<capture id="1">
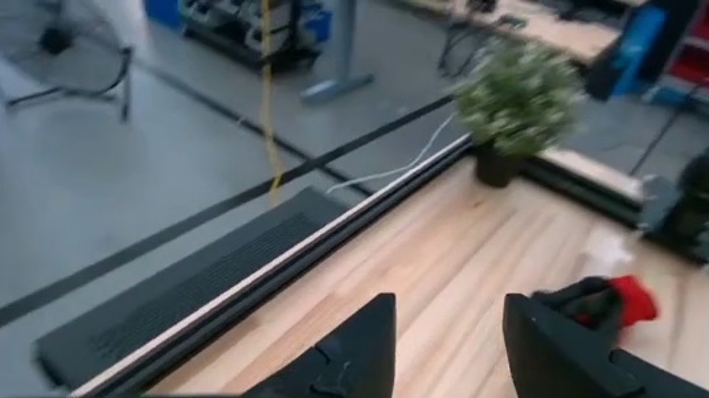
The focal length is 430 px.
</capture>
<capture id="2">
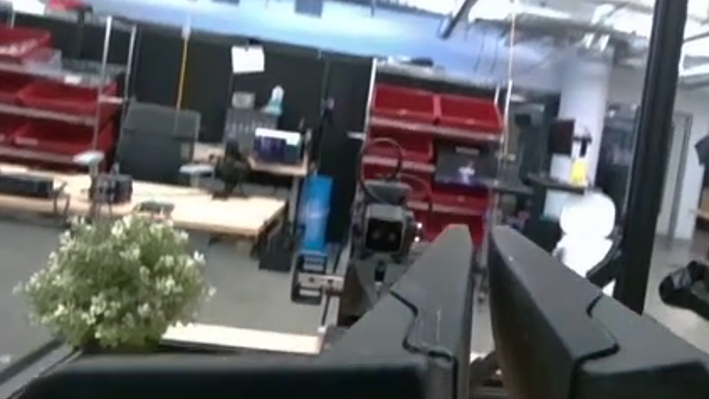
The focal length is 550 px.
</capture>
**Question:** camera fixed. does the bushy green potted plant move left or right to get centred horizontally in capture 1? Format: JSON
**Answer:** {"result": "left"}

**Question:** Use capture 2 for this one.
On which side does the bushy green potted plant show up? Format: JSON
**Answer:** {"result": "left"}

